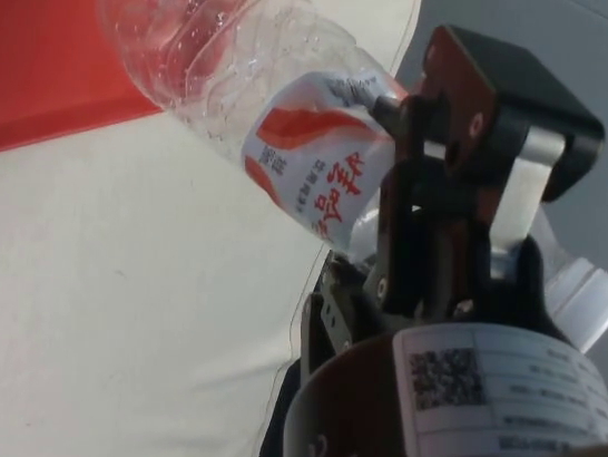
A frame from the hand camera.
viewer distance to the tray near (26, 44) ... 35 cm
the spot at (231, 198) depth ... 57 cm
the spot at (599, 194) or the spot at (23, 254) farther away ... The spot at (599, 194)
the spot at (20, 200) depth estimate ... 41 cm
farther one between the spot at (95, 124) and the spot at (77, 322) ... The spot at (77, 322)
the spot at (89, 107) observed depth ... 40 cm
